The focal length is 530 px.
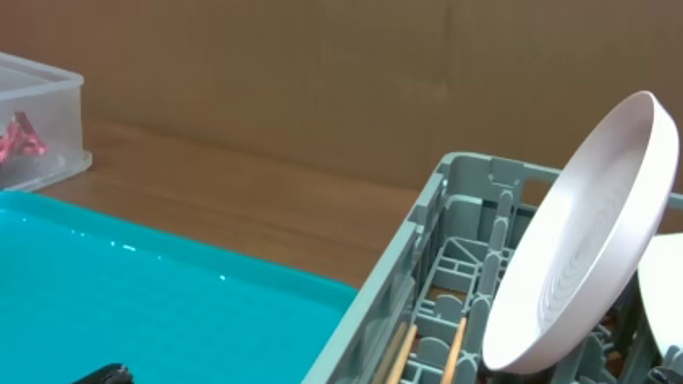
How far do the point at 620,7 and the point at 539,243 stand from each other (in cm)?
28.8

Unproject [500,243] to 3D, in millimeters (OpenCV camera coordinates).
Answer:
(127, 41, 408)

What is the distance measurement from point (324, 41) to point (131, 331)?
15.61 inches

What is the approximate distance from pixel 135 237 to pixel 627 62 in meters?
0.510

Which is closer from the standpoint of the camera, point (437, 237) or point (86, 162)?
point (437, 237)

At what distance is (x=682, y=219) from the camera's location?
1.420 ft

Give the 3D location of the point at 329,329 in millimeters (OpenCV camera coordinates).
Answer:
(-8, 104, 396)

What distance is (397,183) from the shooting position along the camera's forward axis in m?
0.663

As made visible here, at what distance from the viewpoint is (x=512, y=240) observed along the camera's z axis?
488 mm

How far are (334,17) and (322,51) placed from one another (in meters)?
0.042

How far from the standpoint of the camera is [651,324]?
0.281 metres

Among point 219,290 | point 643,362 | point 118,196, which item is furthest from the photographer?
point 118,196

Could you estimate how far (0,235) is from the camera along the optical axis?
48.6cm

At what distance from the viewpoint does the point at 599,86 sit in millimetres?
536

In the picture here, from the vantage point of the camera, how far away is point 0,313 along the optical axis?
1.285 feet

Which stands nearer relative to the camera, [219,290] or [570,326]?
[570,326]

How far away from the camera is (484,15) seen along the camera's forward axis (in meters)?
0.555

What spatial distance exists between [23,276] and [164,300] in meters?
0.118

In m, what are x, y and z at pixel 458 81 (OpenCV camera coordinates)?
(0.134, -0.125, 0.591)

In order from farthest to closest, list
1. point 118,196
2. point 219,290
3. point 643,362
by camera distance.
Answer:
1. point 118,196
2. point 219,290
3. point 643,362

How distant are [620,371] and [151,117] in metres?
0.671

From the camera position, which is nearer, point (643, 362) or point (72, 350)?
point (643, 362)

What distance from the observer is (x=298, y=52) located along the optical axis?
651mm
